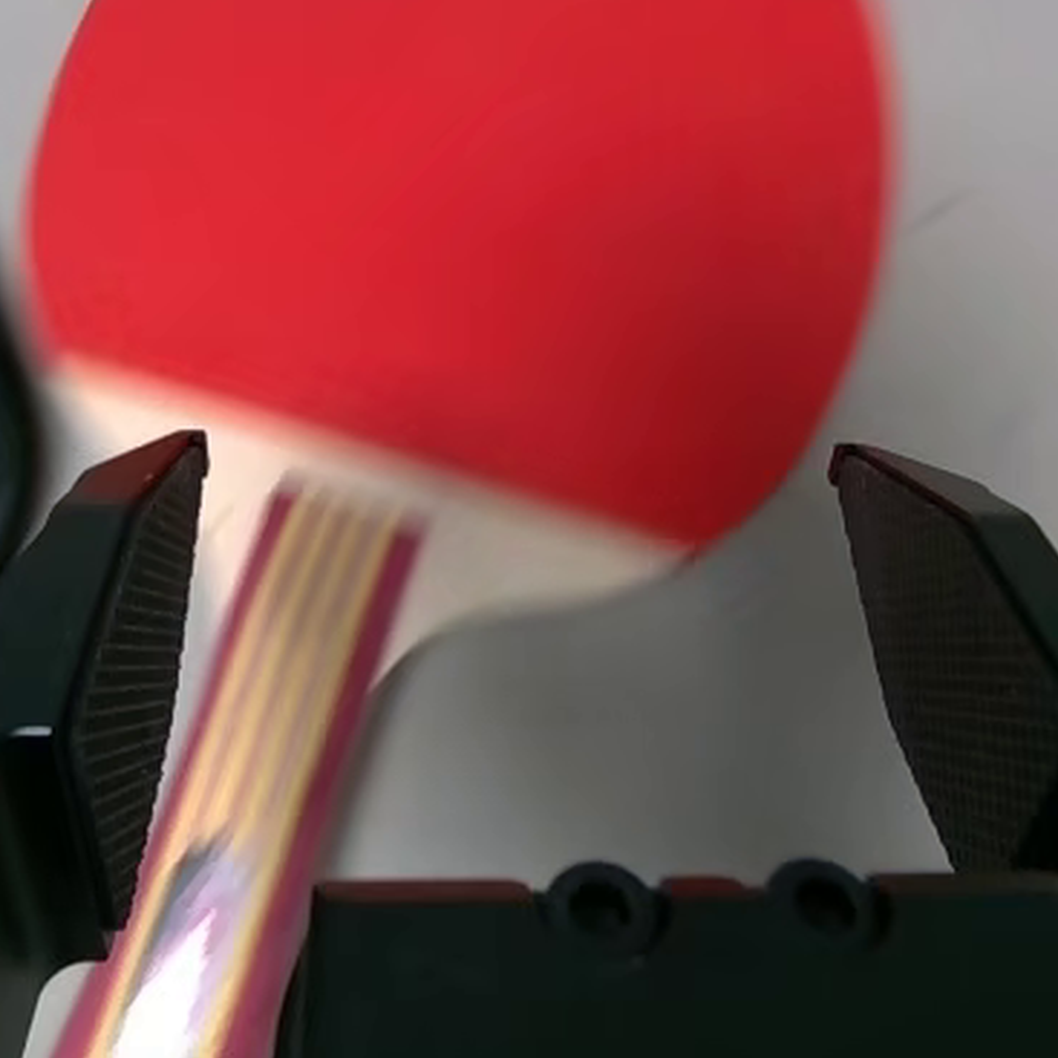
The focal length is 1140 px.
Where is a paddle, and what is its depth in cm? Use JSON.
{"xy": [454, 145], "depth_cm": 22.5}
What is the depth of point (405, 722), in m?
0.207
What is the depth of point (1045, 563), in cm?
9.8
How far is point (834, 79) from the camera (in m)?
0.224
